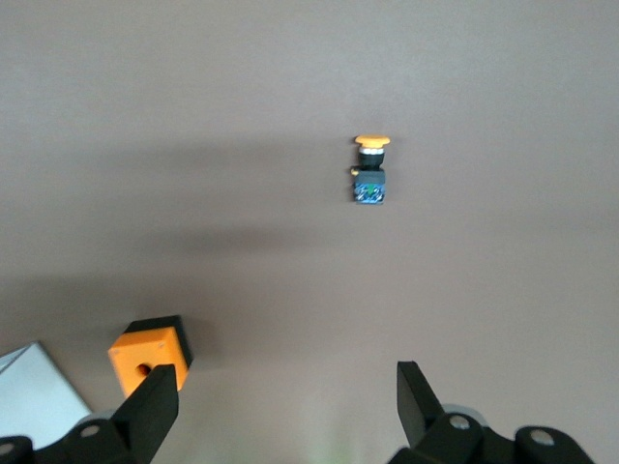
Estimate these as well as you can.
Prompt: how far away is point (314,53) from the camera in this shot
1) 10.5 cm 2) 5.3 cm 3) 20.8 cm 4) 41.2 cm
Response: 4

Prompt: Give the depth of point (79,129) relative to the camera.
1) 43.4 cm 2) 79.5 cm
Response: 1

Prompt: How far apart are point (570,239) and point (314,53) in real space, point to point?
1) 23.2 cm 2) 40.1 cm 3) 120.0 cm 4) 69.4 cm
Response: 2

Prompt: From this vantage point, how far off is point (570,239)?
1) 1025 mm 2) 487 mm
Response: 2

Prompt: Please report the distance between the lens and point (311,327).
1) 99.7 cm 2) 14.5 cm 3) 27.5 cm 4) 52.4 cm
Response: 4

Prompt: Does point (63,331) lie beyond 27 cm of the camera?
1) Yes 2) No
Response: 1

